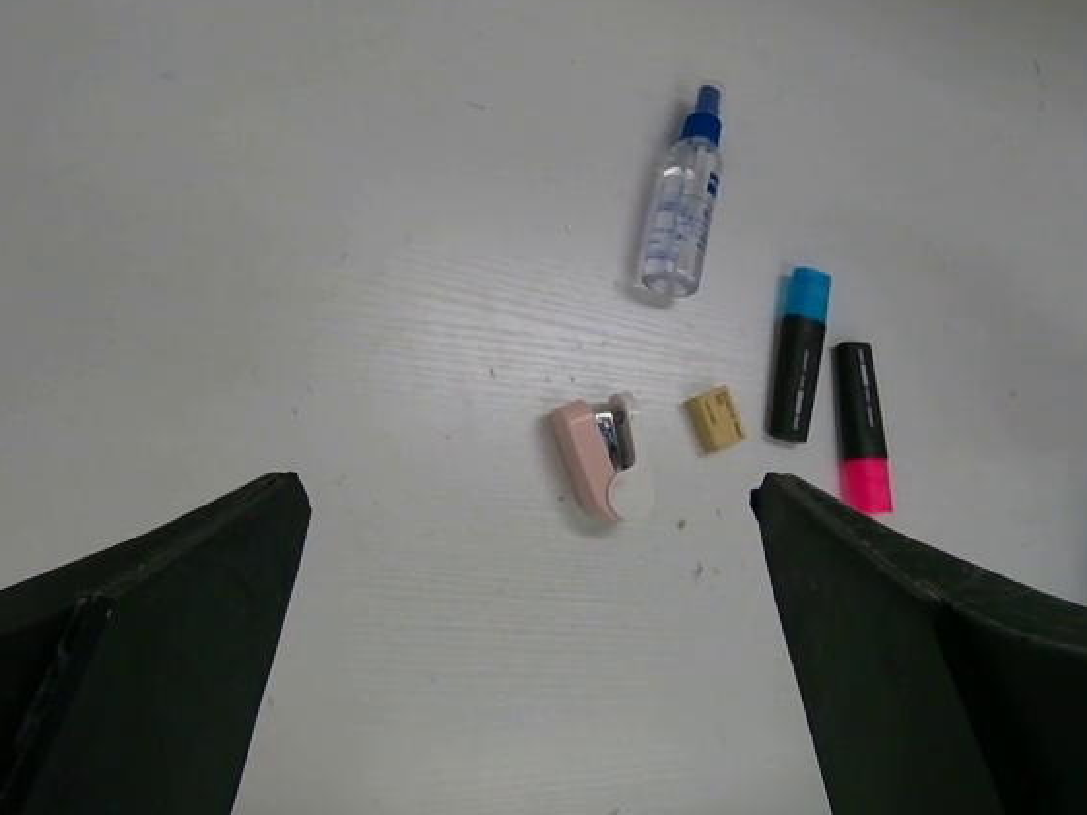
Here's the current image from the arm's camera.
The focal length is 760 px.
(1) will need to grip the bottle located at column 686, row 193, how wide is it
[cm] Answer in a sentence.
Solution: The width across the bottle located at column 686, row 193 works out to 3.5 centimeters.
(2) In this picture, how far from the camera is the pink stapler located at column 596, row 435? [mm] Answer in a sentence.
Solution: The pink stapler located at column 596, row 435 appears at a camera distance of 375 millimeters.
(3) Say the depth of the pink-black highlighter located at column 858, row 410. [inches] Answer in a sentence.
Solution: From the lens, the pink-black highlighter located at column 858, row 410 is about 17.8 inches away.
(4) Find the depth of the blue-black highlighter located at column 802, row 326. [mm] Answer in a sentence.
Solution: The camera sees the blue-black highlighter located at column 802, row 326 at a depth of 442 millimeters.
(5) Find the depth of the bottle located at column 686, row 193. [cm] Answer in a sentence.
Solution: From the lens, the bottle located at column 686, row 193 is about 41.3 centimeters away.
